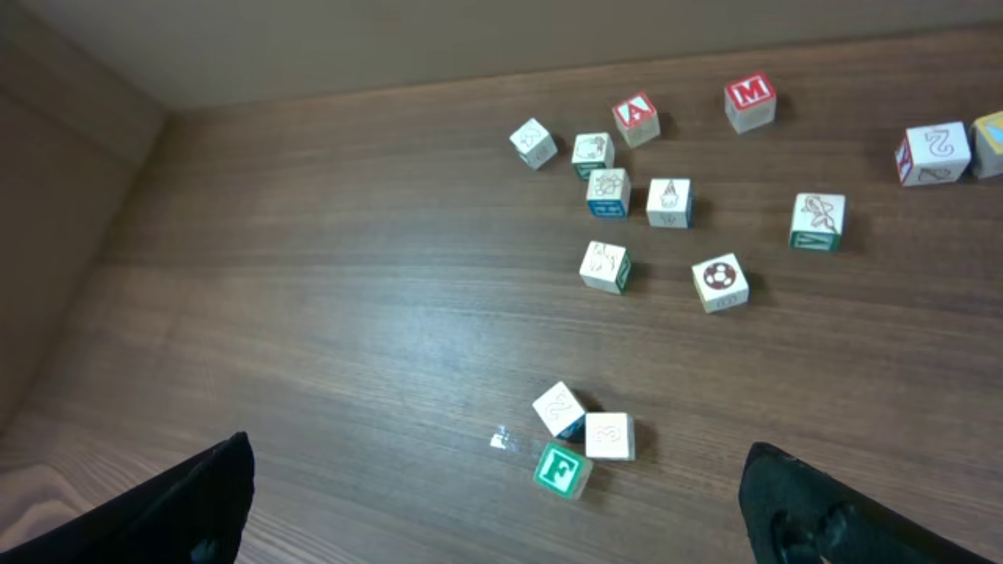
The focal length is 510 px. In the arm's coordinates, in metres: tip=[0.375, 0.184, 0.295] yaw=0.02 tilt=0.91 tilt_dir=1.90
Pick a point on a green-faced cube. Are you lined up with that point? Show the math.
Green-faced cube: pixel (820, 209)
Spot straight below the gripper: (657, 500)
Offset right in the picture: about 0.137 m
Offset up in the picture: about 0.186 m
Picture right, in the arm's axes = (cos(yaw), sin(yaw)) = (cos(0.02), sin(0.02)) = (1.000, 0.020)
Picture up, in the arm's axes = (-sin(yaw), cos(yaw)) = (-0.020, 1.000)
Move = offset right * picture right + offset up * picture up = 0.137 * (1.000, 0.020) + 0.186 * (-0.020, 1.000) = (0.133, 0.189) m
Goal = tip + move = (0.375, 0.184) + (0.133, 0.189) = (0.508, 0.373) m
Distance to move = sqrt(0.133^2 + 0.189^2) = 0.231 m
Lined up (within 0.02 m)? 0.231 >= 0.02, so no
